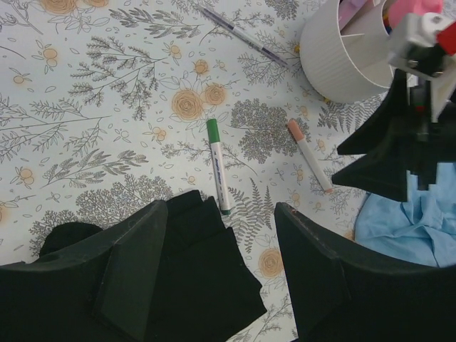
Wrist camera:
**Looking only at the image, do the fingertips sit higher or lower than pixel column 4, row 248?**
higher

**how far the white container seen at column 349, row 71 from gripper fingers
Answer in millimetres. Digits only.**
288

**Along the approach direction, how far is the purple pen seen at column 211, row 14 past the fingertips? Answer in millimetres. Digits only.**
314

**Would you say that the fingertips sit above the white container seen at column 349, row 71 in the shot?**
no

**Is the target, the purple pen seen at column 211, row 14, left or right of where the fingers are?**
left

